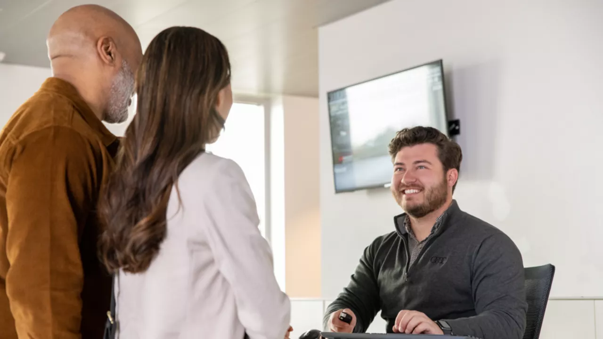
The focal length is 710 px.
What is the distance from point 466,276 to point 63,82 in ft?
4.27

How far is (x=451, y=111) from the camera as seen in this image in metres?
4.15

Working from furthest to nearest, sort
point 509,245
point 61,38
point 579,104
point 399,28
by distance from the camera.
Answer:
1. point 399,28
2. point 579,104
3. point 509,245
4. point 61,38

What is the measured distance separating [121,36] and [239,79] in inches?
204

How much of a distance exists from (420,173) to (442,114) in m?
1.68

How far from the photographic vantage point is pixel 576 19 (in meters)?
3.53

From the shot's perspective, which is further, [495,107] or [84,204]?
[495,107]

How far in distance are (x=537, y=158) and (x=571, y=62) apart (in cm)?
50

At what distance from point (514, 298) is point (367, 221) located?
265 centimetres

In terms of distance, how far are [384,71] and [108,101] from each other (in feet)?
10.5

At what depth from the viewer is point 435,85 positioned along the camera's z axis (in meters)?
4.10

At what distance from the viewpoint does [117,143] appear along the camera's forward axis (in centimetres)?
161

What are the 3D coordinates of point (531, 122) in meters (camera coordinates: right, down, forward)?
(1.18, -0.24, 3.68)

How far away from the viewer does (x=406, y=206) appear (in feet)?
7.93

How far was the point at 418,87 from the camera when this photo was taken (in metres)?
4.22

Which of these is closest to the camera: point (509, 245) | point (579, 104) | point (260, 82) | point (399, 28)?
point (509, 245)

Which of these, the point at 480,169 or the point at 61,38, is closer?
the point at 61,38

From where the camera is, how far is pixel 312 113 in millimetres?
7598

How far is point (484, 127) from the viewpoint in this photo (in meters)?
3.92

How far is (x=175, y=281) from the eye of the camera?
1260mm

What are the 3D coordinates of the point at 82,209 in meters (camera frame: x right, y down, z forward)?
(-0.45, 0.08, 1.46)

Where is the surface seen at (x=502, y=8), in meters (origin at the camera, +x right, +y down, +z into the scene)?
(1.09, -0.88, 3.88)

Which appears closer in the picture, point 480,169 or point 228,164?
point 228,164
